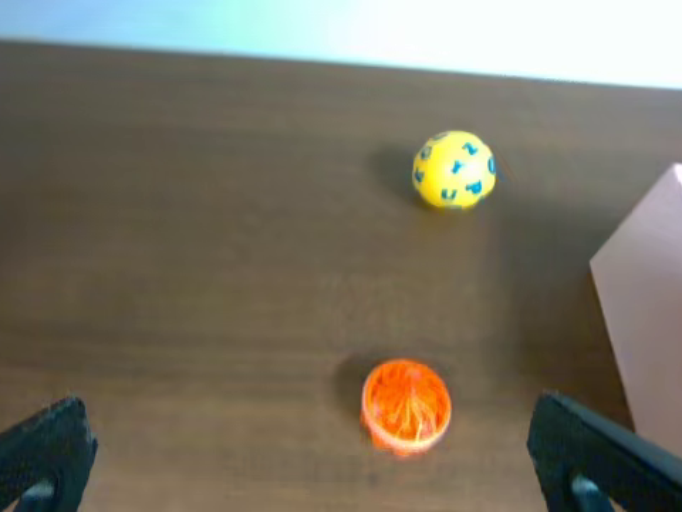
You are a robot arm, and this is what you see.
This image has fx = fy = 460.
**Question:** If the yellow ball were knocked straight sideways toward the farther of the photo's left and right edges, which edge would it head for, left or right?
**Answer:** left

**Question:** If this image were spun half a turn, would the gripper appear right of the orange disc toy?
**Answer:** yes

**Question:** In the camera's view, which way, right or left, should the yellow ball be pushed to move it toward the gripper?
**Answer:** left

